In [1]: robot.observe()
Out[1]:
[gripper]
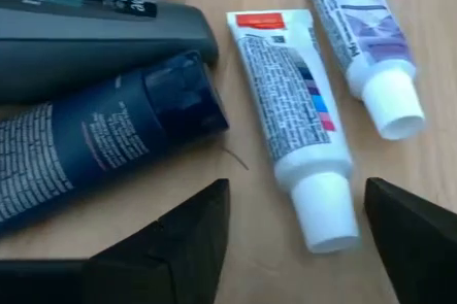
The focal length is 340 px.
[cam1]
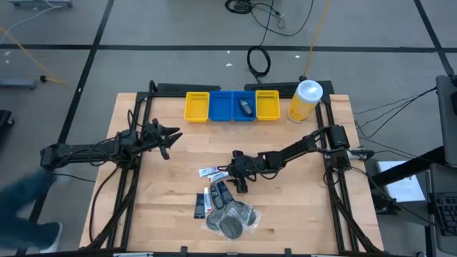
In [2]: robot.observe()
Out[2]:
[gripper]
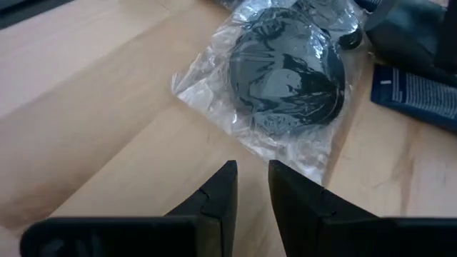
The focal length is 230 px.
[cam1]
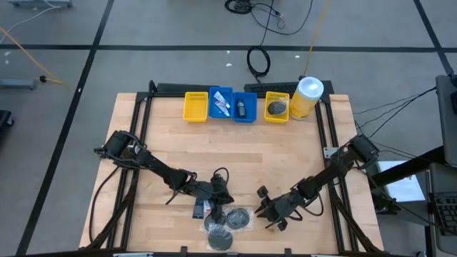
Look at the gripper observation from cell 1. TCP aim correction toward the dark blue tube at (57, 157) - 7cm to the left and 2cm up
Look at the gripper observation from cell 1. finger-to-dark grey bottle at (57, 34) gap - 9cm
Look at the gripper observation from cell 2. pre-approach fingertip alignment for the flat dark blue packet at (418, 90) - 13cm to the right and 2cm up
